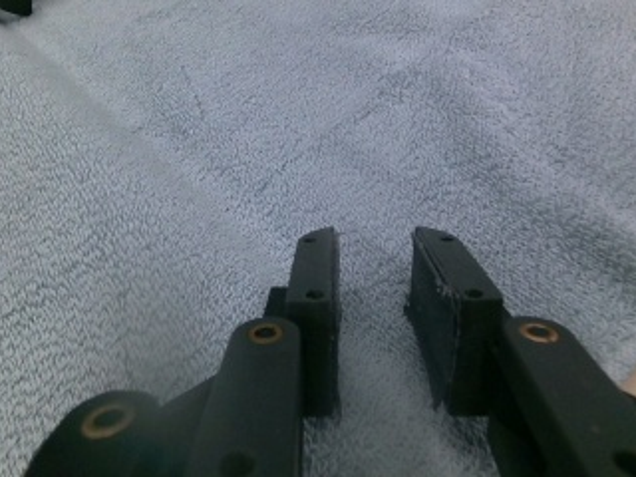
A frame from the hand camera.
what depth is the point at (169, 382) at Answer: Around 10.4cm.
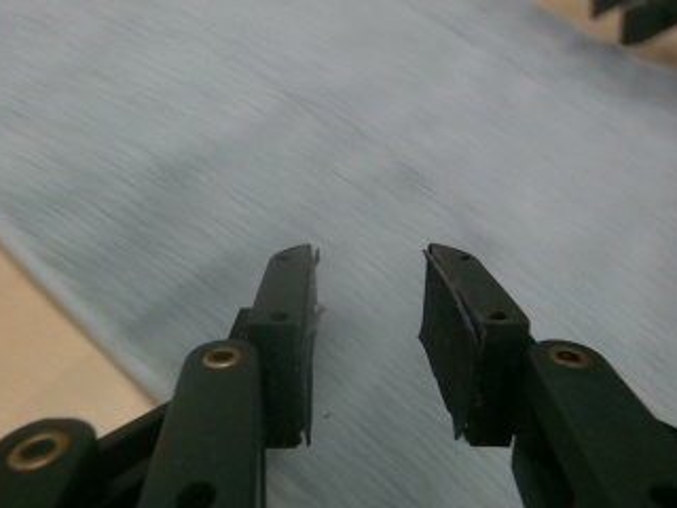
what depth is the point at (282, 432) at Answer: Around 7.6cm.
